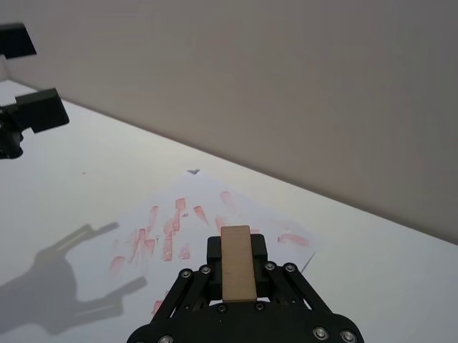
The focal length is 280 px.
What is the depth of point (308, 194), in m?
0.400
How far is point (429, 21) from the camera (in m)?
0.271
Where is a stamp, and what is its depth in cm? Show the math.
Location: (237, 271)
Edges: (222, 264), (253, 263)
Size in pixels = √((253 - 222)² + (264 - 263)²) = 31 px
Physical size ≈ 1.6 cm
Depth = focal length · physical size / size in pixels = 280 · 1.6 / 31 = 14.5 cm
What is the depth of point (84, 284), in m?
0.278
